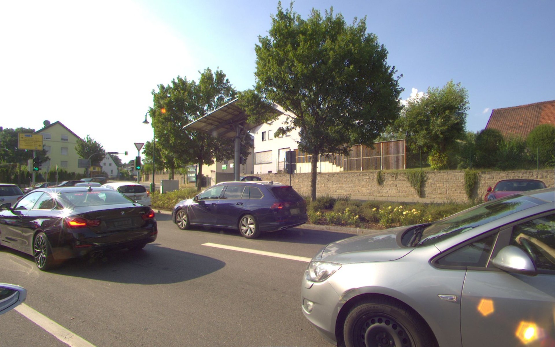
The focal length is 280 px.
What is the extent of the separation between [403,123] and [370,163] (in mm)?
6659

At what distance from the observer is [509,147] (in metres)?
18.1

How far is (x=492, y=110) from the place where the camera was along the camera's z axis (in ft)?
123

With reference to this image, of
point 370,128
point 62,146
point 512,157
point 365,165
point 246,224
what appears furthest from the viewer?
point 62,146

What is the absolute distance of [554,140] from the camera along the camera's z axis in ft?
54.8

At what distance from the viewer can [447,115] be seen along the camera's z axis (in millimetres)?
21129

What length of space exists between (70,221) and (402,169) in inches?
952

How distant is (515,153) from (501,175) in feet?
6.55

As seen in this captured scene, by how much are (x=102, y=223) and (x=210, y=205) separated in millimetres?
3444

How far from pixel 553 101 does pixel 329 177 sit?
29276mm

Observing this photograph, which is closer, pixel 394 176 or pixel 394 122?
pixel 394 122

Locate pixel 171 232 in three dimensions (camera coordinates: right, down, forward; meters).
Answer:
(-3.20, 1.54, 8.56)

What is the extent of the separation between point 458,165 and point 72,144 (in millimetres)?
69895

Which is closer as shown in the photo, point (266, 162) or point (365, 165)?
point (365, 165)

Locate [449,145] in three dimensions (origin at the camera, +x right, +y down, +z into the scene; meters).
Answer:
(13.19, -2.50, 21.82)

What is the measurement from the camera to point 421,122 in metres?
19.7

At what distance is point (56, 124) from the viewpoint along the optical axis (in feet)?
193

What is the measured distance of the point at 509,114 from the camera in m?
35.2

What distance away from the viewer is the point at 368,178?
79.5 feet

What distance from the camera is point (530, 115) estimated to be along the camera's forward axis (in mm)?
33097

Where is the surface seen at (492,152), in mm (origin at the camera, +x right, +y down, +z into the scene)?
(14236, -1682, 18798)

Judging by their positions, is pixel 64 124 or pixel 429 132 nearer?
pixel 429 132

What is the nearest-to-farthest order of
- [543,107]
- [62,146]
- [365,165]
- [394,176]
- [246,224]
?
1. [246,224]
2. [394,176]
3. [365,165]
4. [543,107]
5. [62,146]
